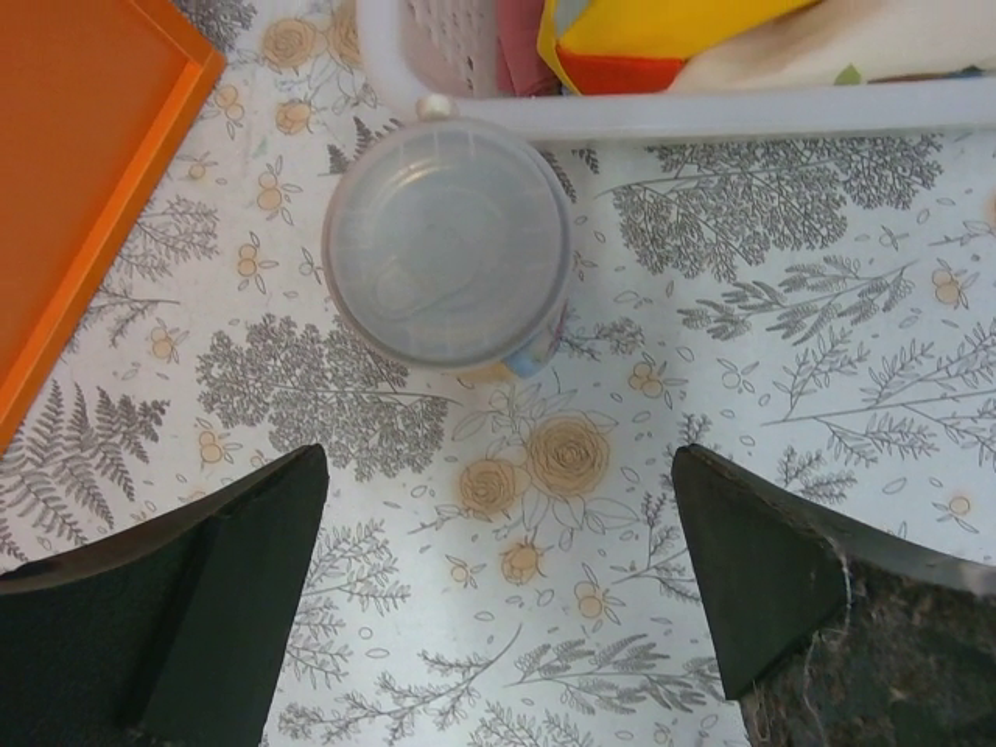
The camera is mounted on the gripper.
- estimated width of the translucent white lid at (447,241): 2.5 in
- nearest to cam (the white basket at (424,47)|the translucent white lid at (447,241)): the translucent white lid
